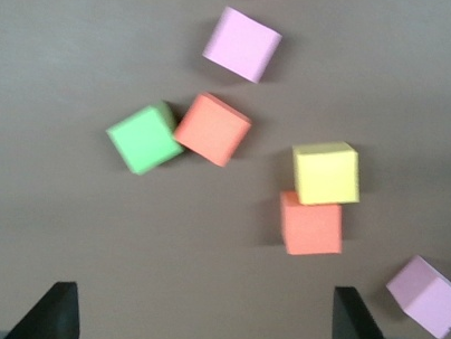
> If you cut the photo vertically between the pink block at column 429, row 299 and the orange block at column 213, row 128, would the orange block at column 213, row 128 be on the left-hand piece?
yes
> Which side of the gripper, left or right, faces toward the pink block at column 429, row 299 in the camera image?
right
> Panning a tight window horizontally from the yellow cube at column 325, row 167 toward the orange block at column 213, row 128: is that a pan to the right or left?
left
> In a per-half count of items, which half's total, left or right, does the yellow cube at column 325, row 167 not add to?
left
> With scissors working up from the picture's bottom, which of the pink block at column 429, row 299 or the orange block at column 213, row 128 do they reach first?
the pink block
